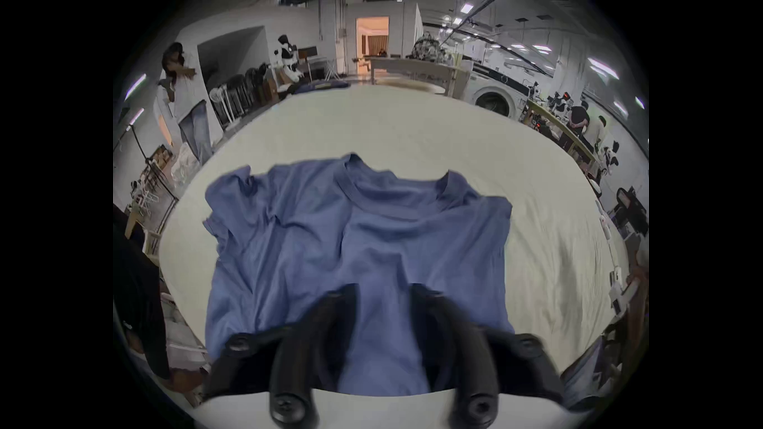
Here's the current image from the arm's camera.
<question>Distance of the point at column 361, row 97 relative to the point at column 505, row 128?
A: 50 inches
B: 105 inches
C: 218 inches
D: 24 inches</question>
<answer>D</answer>
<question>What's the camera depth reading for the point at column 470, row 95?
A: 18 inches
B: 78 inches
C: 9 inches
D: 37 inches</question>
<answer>D</answer>
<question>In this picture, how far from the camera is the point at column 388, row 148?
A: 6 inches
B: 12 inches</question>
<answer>B</answer>
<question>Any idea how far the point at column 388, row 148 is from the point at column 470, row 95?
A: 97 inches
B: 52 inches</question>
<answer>B</answer>
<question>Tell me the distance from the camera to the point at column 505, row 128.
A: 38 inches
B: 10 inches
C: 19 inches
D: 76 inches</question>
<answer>C</answer>
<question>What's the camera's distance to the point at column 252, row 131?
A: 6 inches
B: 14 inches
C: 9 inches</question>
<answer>B</answer>
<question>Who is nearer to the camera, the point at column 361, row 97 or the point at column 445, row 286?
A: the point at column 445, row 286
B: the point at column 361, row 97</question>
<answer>A</answer>
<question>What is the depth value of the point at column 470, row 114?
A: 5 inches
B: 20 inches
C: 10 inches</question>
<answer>B</answer>
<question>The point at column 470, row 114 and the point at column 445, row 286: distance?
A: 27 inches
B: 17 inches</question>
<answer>A</answer>
